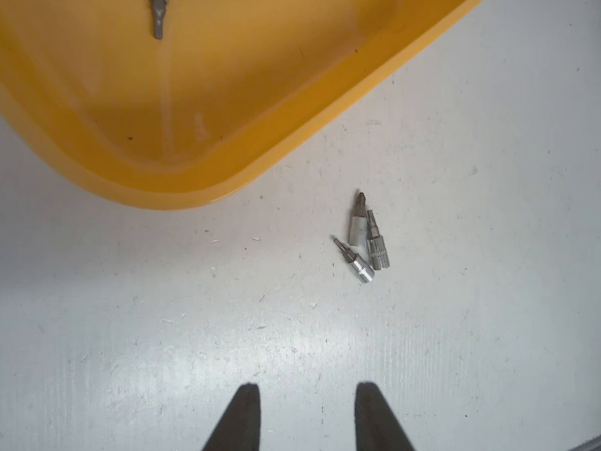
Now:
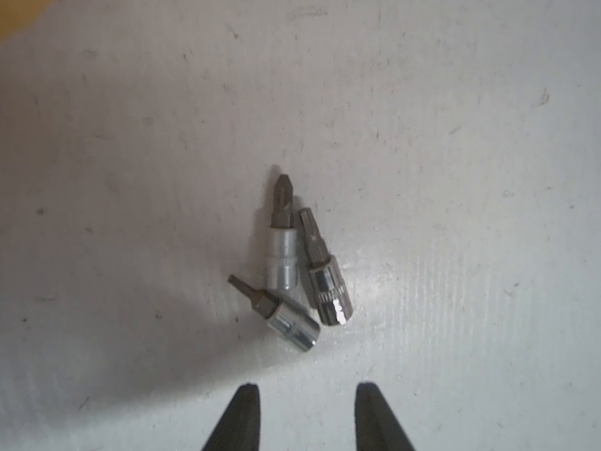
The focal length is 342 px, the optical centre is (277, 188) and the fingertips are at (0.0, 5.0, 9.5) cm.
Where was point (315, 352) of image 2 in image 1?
[368, 287]
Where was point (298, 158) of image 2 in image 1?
[366, 186]
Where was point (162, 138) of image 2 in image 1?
[312, 170]
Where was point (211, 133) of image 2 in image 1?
[331, 170]
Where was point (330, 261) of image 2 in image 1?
[379, 237]
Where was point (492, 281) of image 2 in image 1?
[453, 264]
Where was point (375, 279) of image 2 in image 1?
[398, 252]
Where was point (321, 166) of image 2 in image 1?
[375, 191]
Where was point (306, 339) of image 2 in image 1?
[365, 277]
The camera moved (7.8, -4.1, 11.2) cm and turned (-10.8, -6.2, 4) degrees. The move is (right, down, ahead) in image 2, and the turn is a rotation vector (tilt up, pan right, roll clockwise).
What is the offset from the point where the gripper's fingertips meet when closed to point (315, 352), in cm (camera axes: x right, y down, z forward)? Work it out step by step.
Same point in image 1: (368, 287)
Lens distortion: small
Without the rotation = (368, 287) rotated by (10.8, 6.2, -4) degrees = (410, 214)
Shift in y = 214 − 352 = -138 px
Pixels from centre = 214 − 188 = 26 px
Depth = (focal length × move down − pixels from centre × move ahead) ÷ shift = (342 × (-4.1) − 26 × 11.2) ÷ (-138) = (-1402.2 − 291.2) ÷ (-138) = -1693.4 ÷ (-138) = 12.3 cm
Right of the camera ≈ 1.3 cm
Down from the camera ≈ 5.5 cm
Offset = (right, down, depth) − fingertips = (1.3, 5.5, 12.3) − (0.0, 5.0, 9.5) = (1.3, 0.5, 2.8) cm
Between the fingers? no
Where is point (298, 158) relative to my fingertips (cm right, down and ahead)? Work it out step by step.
Same point in image 1: (366, 186)
Lens distortion: small
Without the rotation = (366, 186) rotated by (10.8, 6.2, -4) degrees = (407, 111)
Shift in x = 407 − 298 = 109 px
Pixels from centre = 407 − 277 = 130 px
Depth = (focal length × move right − pixels from centre × move ahead) ÷ shift = (342 × 7.8 − 130 × 11.2) ÷ 109 = (2667.6 − 1456) ÷ 109 = 1211.6 ÷ 109 = 11.1 cm
Right of the camera = (x − centre x) × depth ÷ focal length = (298 − 277) × 11.1 ÷ 342 = 0.7 cm
Down from the camera = (y − centre y) × depth ÷ focal length = (158 − 188) × 11.1 ÷ 342 = -1.0 cm
Offset = (right, down, depth) − fingertips = (0.7, -1.0, 11.1) − (0.0, 5.0, 9.5) = (0.7, -6.0, 1.6) cm
Between the fingers? no
